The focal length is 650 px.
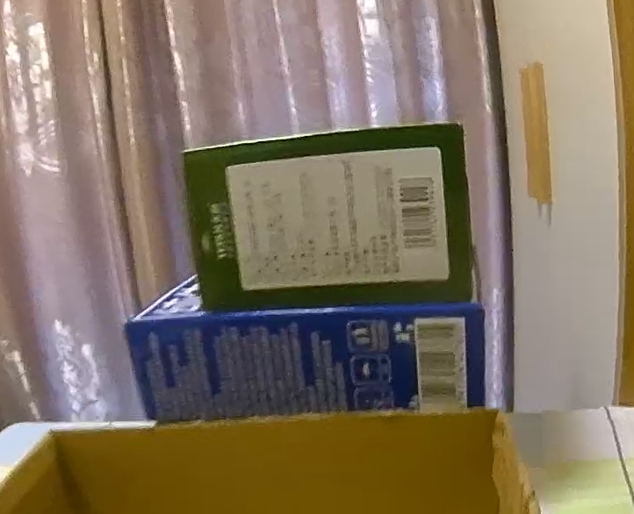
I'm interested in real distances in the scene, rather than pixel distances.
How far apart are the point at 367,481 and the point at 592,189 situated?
1.597 ft

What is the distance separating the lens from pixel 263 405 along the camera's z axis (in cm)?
49.9

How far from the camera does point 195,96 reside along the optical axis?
146.7 centimetres

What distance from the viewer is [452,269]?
0.452 meters

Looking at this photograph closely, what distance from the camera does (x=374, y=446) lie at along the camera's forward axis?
16.72 inches

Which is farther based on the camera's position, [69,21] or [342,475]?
[69,21]

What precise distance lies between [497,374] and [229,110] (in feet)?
2.833

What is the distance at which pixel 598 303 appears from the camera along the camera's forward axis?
0.734 metres

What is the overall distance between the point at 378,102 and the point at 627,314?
875 millimetres

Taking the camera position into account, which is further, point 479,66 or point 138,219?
point 138,219

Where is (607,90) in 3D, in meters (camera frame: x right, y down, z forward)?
(0.300, -0.190, 0.637)

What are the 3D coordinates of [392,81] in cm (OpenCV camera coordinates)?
(15.9, -38.7, 138.9)

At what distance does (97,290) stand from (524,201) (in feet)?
3.446

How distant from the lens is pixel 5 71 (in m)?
1.522

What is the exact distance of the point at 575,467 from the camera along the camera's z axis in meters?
0.554

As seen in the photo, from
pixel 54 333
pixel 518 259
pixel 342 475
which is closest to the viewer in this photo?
pixel 342 475

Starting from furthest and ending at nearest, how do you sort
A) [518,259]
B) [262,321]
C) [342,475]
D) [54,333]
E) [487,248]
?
[54,333]
[487,248]
[518,259]
[262,321]
[342,475]

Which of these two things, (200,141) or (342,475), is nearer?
(342,475)

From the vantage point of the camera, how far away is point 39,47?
1.504 m

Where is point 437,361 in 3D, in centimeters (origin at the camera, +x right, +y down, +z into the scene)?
(8.7, 7.4, 46.3)

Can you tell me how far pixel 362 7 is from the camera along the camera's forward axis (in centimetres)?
137.0

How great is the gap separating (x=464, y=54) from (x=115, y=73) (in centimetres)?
77.8

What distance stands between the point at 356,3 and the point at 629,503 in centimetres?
118.8
